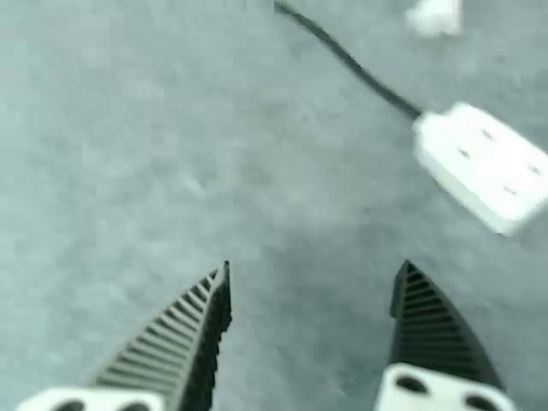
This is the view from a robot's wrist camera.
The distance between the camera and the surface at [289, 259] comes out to fifteen centimetres.
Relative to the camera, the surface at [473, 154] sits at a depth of thirteen centimetres.
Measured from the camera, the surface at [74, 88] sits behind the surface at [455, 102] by five centimetres.
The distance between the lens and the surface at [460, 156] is thirteen centimetres.
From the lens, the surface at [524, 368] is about thirteen centimetres away.
